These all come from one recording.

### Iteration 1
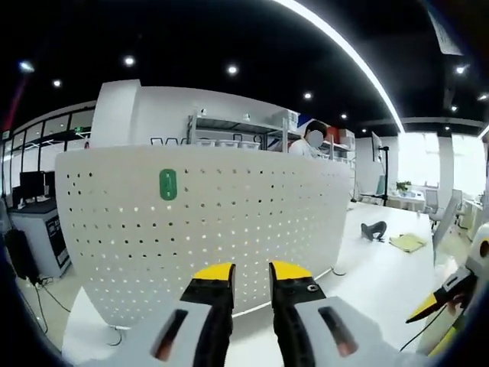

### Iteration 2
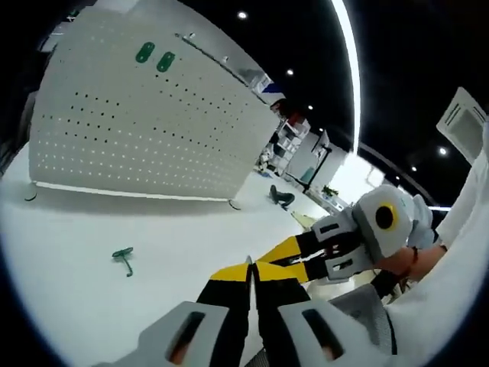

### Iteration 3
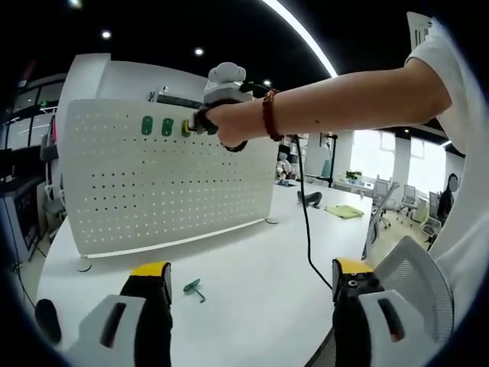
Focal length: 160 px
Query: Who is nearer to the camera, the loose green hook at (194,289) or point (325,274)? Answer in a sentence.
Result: The loose green hook at (194,289) is closest.
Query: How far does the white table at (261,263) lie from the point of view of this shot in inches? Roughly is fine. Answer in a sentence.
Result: It's 15 in away.
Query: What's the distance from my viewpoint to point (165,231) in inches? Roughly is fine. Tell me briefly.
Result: Maybe 15 in.
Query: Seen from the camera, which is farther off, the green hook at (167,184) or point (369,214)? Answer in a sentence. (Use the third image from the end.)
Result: Point (369,214) is deeper.
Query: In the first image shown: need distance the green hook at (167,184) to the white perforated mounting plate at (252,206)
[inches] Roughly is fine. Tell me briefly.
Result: roughly 6 in
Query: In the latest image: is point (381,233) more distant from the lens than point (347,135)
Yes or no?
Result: no
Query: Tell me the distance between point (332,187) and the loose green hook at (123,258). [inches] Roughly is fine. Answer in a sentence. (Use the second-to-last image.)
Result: They're about 232 in apart.
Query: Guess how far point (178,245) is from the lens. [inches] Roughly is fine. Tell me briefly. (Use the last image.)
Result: About 16 in.
